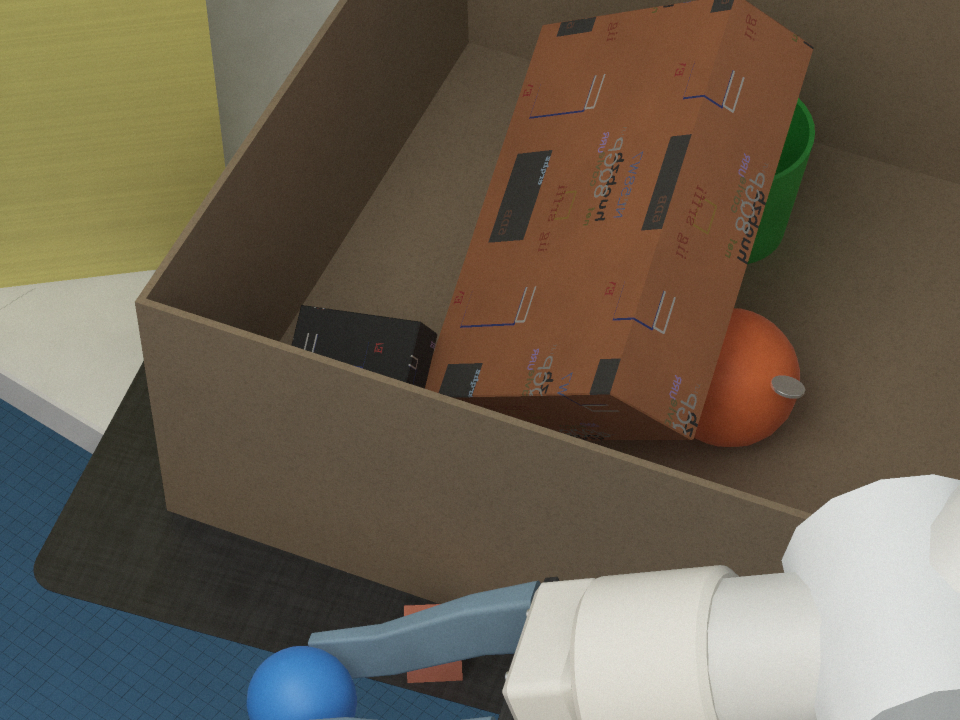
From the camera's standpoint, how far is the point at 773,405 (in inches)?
67.68

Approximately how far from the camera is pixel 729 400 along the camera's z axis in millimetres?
1711

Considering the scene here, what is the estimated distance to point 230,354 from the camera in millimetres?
1618

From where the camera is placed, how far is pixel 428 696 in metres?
2.713

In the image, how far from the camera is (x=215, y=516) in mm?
1732

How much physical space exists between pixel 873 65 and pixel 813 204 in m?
0.090

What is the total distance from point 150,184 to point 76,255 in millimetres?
70

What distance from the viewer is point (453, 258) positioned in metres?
1.861

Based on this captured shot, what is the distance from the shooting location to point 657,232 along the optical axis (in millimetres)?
1639

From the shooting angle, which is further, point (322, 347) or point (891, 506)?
point (322, 347)

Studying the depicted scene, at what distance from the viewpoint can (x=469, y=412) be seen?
156.9 cm

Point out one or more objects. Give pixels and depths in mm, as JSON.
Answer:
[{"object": "coin", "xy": [787, 387], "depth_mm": 1708}]

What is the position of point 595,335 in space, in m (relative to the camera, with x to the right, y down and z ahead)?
(0.059, -0.013, 1.642)

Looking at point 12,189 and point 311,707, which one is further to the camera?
point 12,189

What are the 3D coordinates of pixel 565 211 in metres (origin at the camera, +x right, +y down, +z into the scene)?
(0.045, -0.079, 1.706)

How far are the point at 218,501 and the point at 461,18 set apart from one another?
388mm

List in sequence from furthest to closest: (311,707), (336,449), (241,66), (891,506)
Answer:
1. (241,66)
2. (336,449)
3. (311,707)
4. (891,506)

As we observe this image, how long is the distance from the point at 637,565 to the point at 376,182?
385mm
